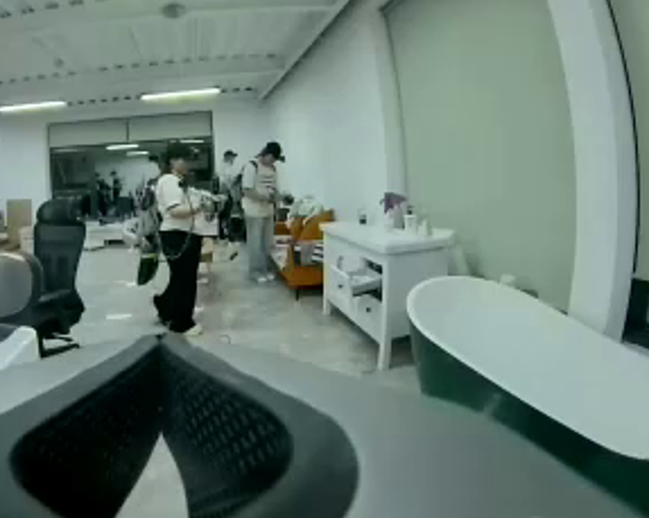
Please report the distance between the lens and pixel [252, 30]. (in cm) ~325.4 cm
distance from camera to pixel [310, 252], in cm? ~337.9 cm
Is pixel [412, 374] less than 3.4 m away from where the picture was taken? yes
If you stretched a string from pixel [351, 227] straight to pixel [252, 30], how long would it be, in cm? ~244.6 cm
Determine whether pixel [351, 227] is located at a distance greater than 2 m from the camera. yes
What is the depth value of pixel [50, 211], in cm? ~170.8 cm
